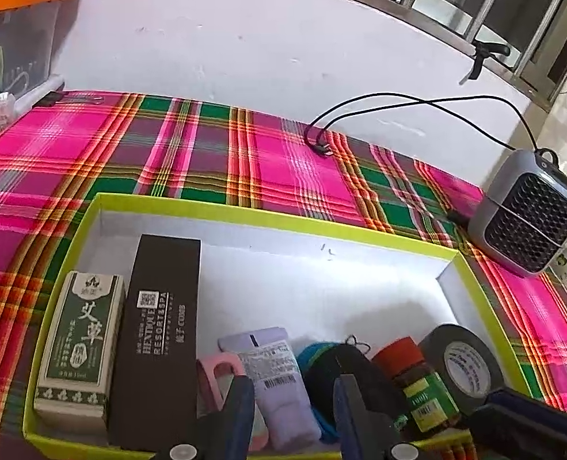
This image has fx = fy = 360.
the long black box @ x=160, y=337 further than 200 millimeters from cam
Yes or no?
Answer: no
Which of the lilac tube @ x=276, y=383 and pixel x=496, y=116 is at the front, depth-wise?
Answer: the lilac tube @ x=276, y=383
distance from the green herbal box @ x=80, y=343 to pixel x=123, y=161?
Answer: 212 millimeters
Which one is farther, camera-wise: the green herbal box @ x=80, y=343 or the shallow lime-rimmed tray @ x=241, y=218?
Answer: the shallow lime-rimmed tray
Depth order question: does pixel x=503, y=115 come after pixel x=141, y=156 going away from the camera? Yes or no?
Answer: yes
